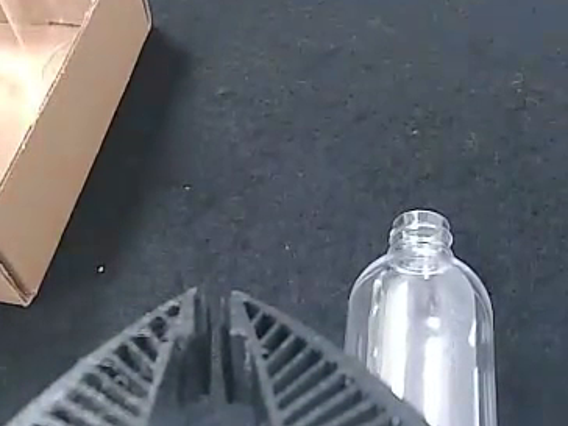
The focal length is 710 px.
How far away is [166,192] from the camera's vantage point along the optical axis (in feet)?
0.871

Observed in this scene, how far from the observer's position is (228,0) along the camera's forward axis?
32.2 cm

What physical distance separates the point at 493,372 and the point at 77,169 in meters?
0.162

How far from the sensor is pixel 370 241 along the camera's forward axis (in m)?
0.248

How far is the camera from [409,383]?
0.186 meters

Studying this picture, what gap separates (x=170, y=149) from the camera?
0.908 ft

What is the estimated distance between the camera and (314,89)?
28.8 centimetres

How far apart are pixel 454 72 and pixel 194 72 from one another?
108mm

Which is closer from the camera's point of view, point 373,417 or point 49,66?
point 373,417

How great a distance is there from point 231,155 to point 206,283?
0.182 ft

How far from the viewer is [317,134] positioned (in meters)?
0.275

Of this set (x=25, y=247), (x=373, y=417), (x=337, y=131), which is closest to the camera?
(x=373, y=417)

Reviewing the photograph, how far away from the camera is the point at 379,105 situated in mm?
281

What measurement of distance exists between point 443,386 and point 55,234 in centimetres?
14.6

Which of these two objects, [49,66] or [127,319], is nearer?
[127,319]

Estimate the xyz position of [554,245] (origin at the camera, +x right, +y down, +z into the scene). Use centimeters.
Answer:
(9.1, 1.1, 24.2)

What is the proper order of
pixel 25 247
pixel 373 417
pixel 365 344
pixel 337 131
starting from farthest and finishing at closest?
pixel 337 131 → pixel 25 247 → pixel 365 344 → pixel 373 417

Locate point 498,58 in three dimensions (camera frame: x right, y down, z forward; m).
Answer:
(0.087, -0.063, 0.289)

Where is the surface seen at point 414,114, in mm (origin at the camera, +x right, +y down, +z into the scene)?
(51, -38, 277)

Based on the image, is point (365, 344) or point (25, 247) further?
point (25, 247)

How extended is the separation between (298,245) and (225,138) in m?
0.058

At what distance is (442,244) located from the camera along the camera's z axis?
211mm

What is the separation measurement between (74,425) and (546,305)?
0.176 meters
